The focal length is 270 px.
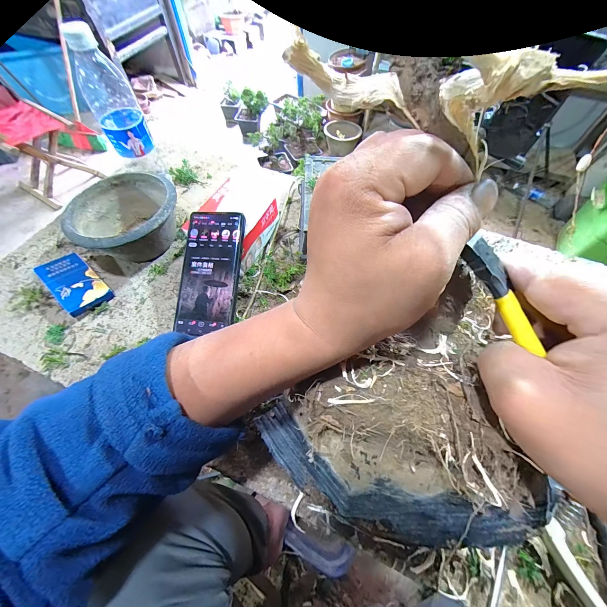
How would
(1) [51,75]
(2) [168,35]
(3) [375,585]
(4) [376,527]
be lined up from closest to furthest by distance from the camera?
1. (4) [376,527]
2. (3) [375,585]
3. (1) [51,75]
4. (2) [168,35]

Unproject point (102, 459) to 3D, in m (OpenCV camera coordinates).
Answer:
(-0.107, 0.083, 0.141)

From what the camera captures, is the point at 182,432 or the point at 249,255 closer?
the point at 182,432

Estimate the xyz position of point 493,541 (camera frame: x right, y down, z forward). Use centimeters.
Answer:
(11.5, 14.4, 16.1)

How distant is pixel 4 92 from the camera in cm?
133.6

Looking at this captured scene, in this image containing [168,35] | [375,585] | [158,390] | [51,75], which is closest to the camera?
[158,390]

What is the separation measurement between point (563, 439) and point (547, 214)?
1.833 metres

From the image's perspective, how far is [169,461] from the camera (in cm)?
15.0

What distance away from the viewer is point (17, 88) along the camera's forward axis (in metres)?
1.240

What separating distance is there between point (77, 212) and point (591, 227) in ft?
5.416

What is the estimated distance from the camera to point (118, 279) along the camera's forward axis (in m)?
0.401

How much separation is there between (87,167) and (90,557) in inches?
72.83

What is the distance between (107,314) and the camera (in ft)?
1.219

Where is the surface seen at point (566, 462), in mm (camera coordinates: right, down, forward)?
(106, 64, 107)

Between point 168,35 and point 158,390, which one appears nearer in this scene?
point 158,390

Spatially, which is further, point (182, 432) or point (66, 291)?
point (66, 291)

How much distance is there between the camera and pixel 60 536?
0.440 feet

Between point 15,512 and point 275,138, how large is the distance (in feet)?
4.647

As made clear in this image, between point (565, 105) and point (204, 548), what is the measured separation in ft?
7.247

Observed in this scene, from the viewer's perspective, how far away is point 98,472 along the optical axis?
0.140 m

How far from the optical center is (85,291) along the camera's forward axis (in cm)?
37.8

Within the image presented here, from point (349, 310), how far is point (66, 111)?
2.292m

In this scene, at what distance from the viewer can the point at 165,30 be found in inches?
59.92
